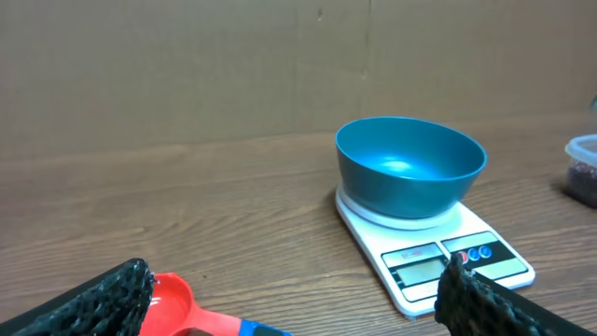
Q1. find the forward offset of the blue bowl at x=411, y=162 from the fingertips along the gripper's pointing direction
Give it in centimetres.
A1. I'd say 31.1 cm.

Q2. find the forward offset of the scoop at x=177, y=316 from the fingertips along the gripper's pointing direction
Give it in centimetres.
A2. I'd say 10.2 cm.

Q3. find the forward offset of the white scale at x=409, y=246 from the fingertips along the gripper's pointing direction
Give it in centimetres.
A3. I'd say 17.8 cm.

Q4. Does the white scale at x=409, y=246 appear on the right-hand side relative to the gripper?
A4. Yes

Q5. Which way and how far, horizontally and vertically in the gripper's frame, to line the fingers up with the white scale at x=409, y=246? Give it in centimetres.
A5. It's 11.5 cm to the right and 14.0 cm down in the gripper's frame.

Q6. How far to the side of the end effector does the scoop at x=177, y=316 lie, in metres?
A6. Estimate: 0.102 m to the left.

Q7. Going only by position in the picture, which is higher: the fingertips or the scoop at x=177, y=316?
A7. In the picture, the fingertips appear higher than the scoop at x=177, y=316.

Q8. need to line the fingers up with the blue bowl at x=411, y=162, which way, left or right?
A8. Hmm, right.

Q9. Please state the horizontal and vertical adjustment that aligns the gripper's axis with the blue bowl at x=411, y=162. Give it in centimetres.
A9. The sideways and vertical offset from the gripper's axis to the blue bowl at x=411, y=162 is 15.6 cm to the right and 10.5 cm down.

